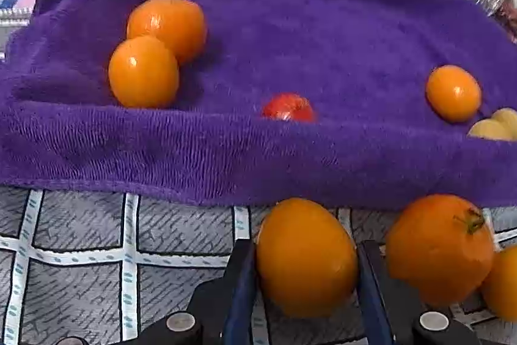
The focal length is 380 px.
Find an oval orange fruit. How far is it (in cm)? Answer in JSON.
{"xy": [306, 257], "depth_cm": 10.4}
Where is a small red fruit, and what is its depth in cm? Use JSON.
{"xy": [288, 108], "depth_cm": 15.6}
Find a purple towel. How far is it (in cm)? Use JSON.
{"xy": [311, 49], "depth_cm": 23.1}
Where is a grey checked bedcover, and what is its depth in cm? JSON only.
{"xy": [79, 238], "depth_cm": 11.3}
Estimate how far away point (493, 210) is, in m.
0.185
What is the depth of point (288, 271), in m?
0.104
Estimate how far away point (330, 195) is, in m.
0.147
